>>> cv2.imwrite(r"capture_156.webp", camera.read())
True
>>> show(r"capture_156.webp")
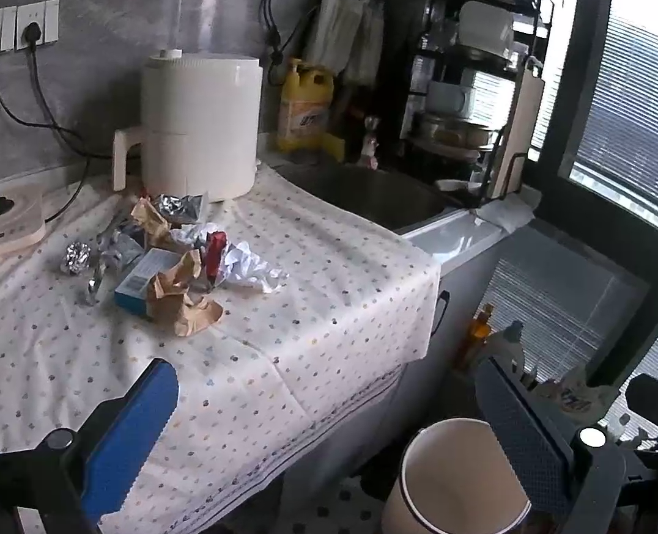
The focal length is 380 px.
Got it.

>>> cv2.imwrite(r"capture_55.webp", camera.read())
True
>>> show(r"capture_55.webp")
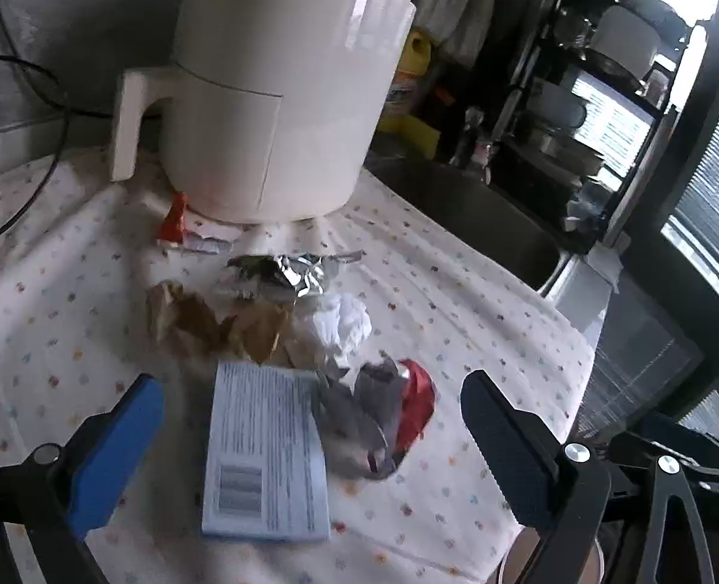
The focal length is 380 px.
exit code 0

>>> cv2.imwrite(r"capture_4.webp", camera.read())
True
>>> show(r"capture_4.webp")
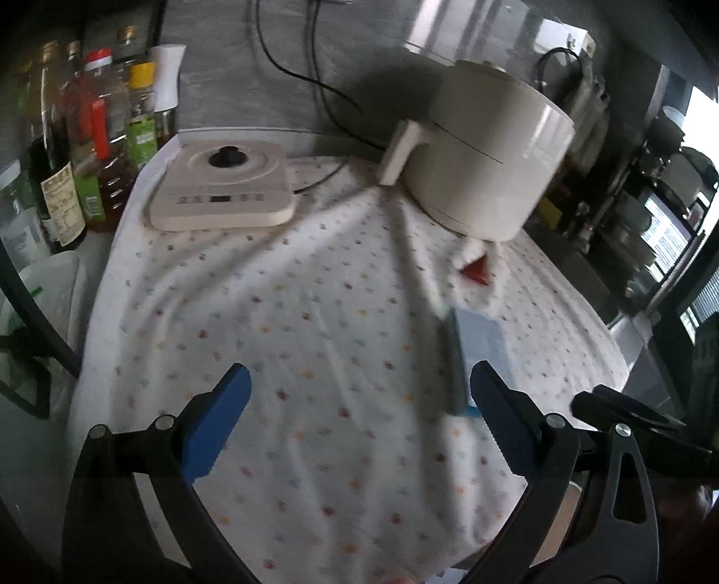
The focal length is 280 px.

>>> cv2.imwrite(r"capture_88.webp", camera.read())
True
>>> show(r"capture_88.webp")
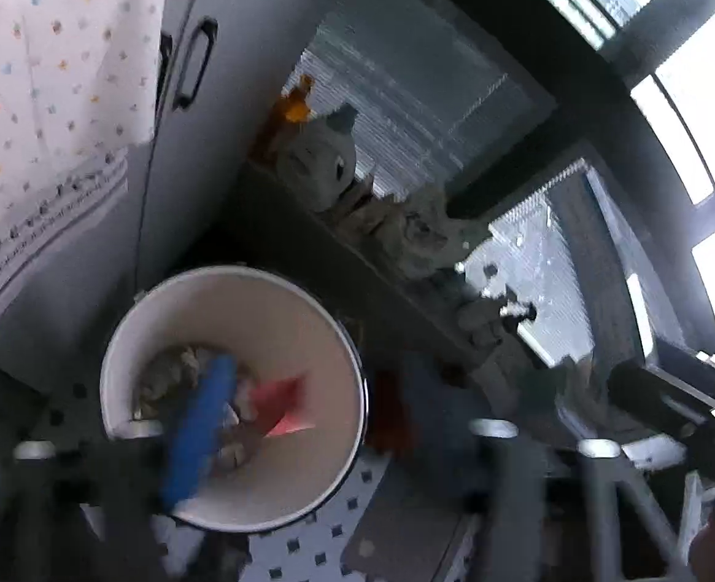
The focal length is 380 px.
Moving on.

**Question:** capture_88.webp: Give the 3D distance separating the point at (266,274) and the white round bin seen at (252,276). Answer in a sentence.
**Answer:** The real-world distance between the point at (266,274) and the white round bin seen at (252,276) is approximately 1.4 cm.

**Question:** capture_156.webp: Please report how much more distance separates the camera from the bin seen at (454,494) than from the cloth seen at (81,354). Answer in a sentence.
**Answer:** Compared with the cloth seen at (81,354), the bin seen at (454,494) is farther from the lens by 33.1 cm.

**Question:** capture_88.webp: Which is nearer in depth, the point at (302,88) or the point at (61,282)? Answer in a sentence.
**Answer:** When the point at (302,88) and the point at (61,282) are compared by distance to the camera, the closer is the point at (61,282).

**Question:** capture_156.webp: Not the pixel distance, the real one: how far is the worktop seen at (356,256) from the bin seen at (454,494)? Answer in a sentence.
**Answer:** The 3D distance between the worktop seen at (356,256) and the bin seen at (454,494) comes to 55.2 cm.

